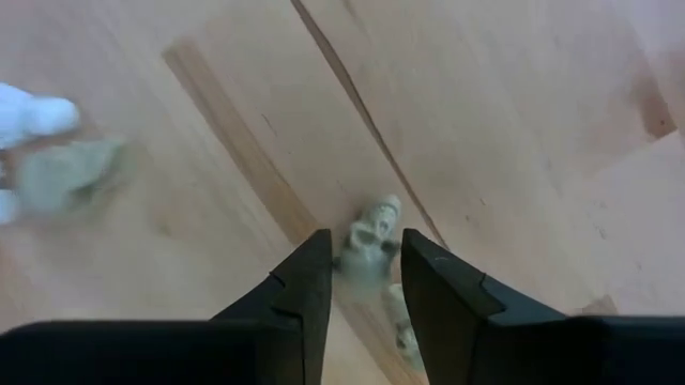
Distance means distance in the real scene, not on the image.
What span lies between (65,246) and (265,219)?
0.236 ft

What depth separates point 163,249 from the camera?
0.401 ft

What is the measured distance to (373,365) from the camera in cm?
13.2

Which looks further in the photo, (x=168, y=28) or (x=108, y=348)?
(x=168, y=28)

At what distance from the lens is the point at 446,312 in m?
0.073

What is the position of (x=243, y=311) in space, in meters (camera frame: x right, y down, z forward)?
(-0.017, 0.021, 0.060)

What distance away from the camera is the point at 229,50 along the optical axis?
0.110 metres

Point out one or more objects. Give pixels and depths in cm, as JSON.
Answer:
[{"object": "tan-grey skull trinket", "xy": [368, 242], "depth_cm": 10.8}]

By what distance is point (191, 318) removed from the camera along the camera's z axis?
128mm

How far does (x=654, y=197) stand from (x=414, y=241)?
0.304 feet

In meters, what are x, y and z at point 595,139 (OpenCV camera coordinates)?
(0.086, -0.017, 0.116)

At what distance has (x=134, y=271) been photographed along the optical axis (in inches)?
4.87

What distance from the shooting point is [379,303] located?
0.127 m

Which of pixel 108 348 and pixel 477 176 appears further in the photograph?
pixel 477 176

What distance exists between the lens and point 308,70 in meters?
0.111

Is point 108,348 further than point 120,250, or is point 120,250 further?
point 120,250

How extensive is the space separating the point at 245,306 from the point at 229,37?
0.278 ft
